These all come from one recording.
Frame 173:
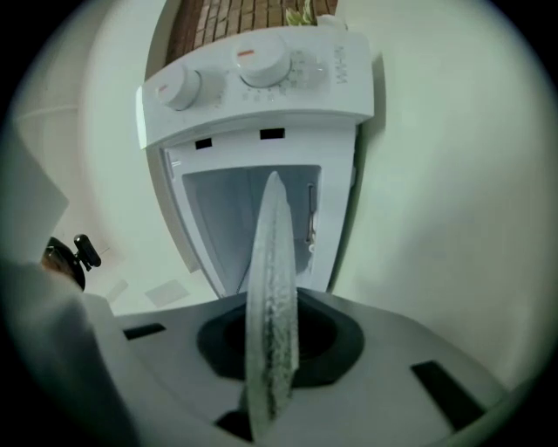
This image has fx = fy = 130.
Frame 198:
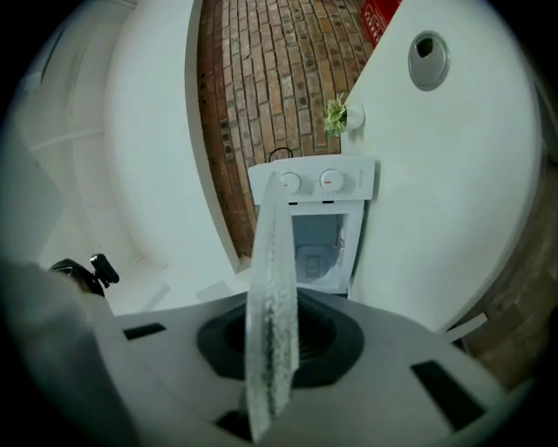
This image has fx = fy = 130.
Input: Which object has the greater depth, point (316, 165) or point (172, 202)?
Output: Seen from the camera, of point (316, 165) and point (172, 202) the further one is point (172, 202).
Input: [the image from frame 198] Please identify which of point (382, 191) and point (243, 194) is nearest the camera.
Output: Checking point (382, 191) against point (243, 194), the one with less depth is point (382, 191).
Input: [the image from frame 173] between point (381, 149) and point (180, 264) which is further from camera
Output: Of the two, point (381, 149) and point (180, 264), the farther is point (180, 264).
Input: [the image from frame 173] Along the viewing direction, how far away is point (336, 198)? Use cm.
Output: Point (336, 198) has a depth from the camera of 13.9 cm.
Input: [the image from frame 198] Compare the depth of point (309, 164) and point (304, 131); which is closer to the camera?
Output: Checking point (309, 164) against point (304, 131), the one with less depth is point (309, 164).
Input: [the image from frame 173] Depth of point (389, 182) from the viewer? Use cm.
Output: The camera sees point (389, 182) at a depth of 8.7 cm.
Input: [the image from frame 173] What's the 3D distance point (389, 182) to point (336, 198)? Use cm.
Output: The direct distance between point (389, 182) and point (336, 198) works out to 5.9 cm.
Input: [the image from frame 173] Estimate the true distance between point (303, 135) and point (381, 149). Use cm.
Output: distance from point (303, 135) to point (381, 149) is roughly 7.3 cm
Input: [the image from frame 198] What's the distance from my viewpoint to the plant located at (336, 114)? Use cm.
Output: Looking through the camera, the plant located at (336, 114) is about 23.5 cm away.
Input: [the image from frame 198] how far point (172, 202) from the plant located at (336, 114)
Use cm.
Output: The Euclidean distance from point (172, 202) to the plant located at (336, 114) measures 91.6 cm.
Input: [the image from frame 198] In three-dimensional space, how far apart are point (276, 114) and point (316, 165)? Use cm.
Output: distance from point (276, 114) to point (316, 165) is roughly 48.1 cm
